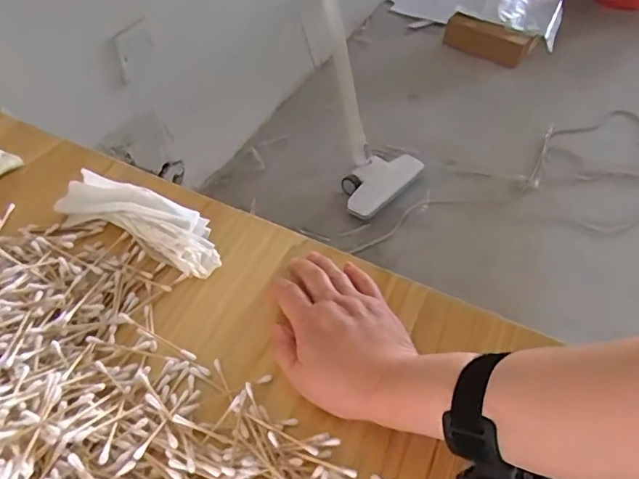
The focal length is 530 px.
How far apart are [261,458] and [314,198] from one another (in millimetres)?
895

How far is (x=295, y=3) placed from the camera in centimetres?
101.6

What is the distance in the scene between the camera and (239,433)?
0.387 meters

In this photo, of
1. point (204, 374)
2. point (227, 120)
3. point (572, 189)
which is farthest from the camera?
point (572, 189)

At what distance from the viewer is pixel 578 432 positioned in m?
0.274

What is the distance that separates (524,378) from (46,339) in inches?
13.48

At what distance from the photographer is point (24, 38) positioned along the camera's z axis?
1.059 metres

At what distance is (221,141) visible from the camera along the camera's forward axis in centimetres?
117.9

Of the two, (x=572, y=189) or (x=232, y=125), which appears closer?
(x=232, y=125)

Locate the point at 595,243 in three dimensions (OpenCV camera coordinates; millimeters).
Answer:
(657, 10, 1270)

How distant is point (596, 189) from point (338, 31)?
2.486 feet

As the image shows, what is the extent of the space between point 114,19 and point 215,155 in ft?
1.105

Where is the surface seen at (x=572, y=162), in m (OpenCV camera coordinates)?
(0.641, -0.196, 1.348)

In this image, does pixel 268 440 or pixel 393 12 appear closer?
pixel 268 440

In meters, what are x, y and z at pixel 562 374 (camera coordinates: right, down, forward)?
(0.129, 0.071, 0.283)

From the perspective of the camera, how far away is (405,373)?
0.360 m

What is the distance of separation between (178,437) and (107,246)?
0.214 meters

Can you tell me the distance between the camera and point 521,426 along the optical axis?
29.5cm

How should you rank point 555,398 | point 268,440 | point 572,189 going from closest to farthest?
point 555,398 → point 268,440 → point 572,189

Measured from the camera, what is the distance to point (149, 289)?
46.6cm

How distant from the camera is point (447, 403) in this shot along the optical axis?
0.332 metres

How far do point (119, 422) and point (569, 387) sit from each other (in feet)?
0.973
